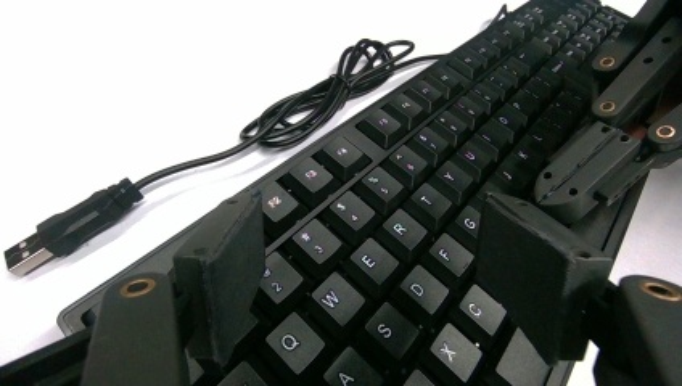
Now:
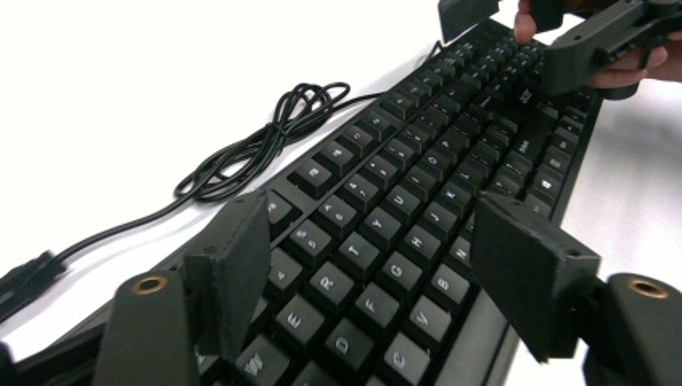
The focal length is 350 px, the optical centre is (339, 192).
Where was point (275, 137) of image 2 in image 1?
[340, 89]
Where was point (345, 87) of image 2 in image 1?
[408, 45]
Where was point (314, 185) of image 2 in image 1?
[384, 135]
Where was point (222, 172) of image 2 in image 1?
[287, 120]
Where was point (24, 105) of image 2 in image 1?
[97, 46]
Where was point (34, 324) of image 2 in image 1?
[114, 246]
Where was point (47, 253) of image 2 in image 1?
[125, 180]
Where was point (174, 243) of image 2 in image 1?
[241, 184]
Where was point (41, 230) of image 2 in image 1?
[116, 162]
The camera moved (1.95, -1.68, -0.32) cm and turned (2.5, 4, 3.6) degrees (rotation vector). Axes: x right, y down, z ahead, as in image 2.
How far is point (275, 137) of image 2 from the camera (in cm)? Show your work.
Match in image 1: (340, 89)
Lens distortion: small
Without the rotation = (340, 89) rotated by (-2.5, -4, -3.6) degrees = (310, 106)
Parallax in x = 310 − 275 = 35 px
Pixels from centre = 310 − 339 = -29 px
Depth = (focal length × move right − pixels from centre × move ahead) / parallax = (350 × 1.95 − (-29) × (-0.32)) / 35 = (682.5 − 9.28) / 35 = 673.22 / 35 = 19.2 cm
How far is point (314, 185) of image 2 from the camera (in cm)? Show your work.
Match in image 1: (384, 135)
Lens distortion: small
Without the rotation = (384, 135) rotated by (-2.5, -4, -3.6) degrees = (356, 149)
Parallax in x = 356 − 314 = 42 px
Pixels from centre = 356 − 339 = 17 px
Depth = (focal length × move right − pixels from centre × move ahead) / parallax = (350 × 1.95 − 17 × (-0.32)) / 42 = (682.5 − (-5.44)) / 42 = 687.94 / 42 = 16.4 cm
